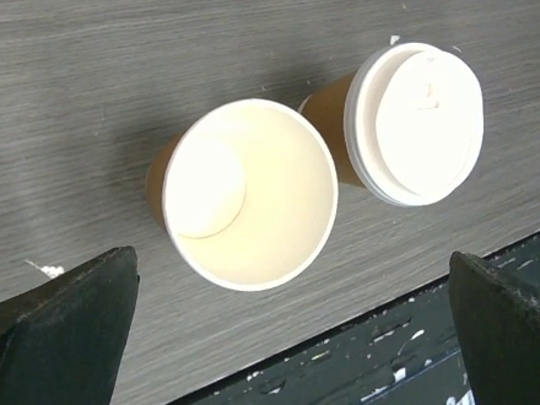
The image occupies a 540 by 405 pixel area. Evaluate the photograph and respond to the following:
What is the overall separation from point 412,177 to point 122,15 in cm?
18.5

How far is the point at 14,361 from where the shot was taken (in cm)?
8.8

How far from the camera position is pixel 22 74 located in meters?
0.282

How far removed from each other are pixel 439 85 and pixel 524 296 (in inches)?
7.91

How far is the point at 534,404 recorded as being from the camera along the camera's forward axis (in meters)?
0.093

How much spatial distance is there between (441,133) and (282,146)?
0.284 ft

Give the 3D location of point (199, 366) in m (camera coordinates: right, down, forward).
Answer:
(-0.044, 0.103, 0.337)

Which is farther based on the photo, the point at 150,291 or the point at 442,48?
the point at 442,48

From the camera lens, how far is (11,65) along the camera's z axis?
27.9 centimetres

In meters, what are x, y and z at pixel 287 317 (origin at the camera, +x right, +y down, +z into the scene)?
(0.013, 0.078, 0.363)

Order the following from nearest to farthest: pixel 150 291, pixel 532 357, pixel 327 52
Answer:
1. pixel 532 357
2. pixel 150 291
3. pixel 327 52

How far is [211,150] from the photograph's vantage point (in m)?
0.321

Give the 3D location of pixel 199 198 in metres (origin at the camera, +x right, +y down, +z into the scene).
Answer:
(-0.042, -0.003, 0.322)

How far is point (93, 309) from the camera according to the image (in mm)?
121

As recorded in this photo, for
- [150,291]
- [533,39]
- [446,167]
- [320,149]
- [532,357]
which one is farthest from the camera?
[533,39]

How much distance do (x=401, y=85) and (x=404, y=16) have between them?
0.497ft

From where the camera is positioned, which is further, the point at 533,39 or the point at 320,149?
the point at 533,39

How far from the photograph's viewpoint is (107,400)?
0.429ft

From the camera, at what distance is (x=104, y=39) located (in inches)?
11.75

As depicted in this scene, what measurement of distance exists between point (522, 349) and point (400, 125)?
0.608 feet

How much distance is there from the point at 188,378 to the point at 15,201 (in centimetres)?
14.6

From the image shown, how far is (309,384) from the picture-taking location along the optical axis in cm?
37.4

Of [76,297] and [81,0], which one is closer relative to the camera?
[76,297]
